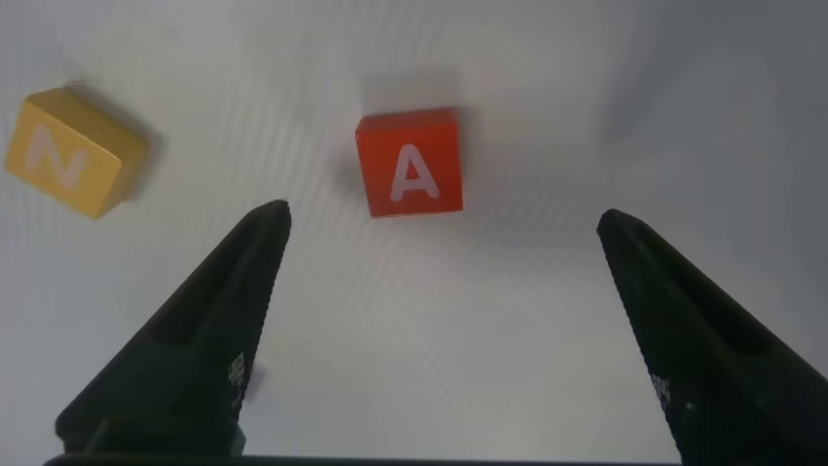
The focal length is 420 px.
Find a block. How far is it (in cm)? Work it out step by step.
Position in the image: (75, 154)
Edges: (48, 192), (97, 109)
Span in the image = √((97 − 48)² + (192 − 109)²) = 96 px
Real span ≈ 3.2 cm
Depth = focal length × real span / span in the image = 420 × 3.2 / 96 = 14.0 cm
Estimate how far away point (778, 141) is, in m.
0.134
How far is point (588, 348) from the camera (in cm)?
18.4
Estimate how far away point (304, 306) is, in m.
0.177
